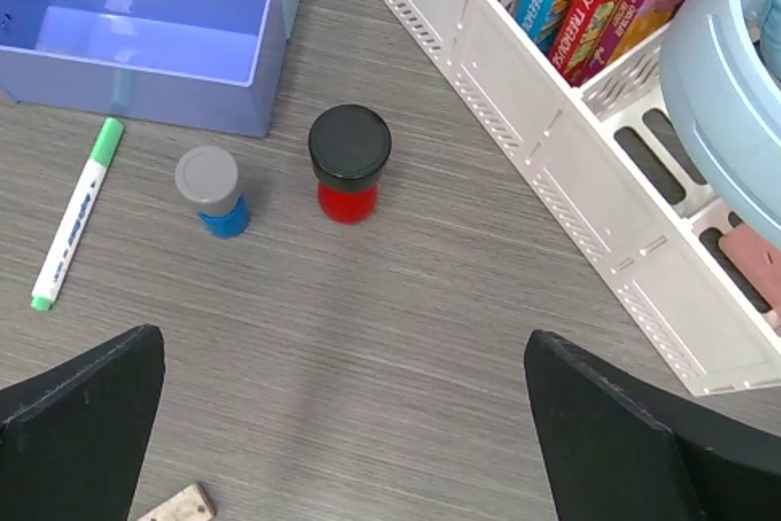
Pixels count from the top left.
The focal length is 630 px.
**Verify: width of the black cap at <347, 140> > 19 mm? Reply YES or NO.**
YES

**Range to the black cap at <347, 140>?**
Roughly 31.1 cm

